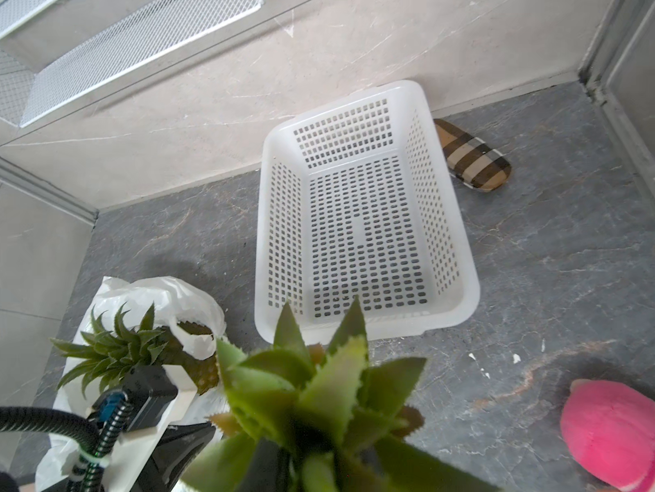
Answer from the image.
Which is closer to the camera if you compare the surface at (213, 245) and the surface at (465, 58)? The surface at (465, 58)
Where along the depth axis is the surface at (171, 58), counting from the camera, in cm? 43.6 centimetres
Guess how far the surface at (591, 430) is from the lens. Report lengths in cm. 26.6 centimetres
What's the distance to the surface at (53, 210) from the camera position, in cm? 71.2 centimetres
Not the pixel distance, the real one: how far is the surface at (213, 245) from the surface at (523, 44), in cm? 63.4 centimetres
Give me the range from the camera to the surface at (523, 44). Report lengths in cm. 44.0 centimetres
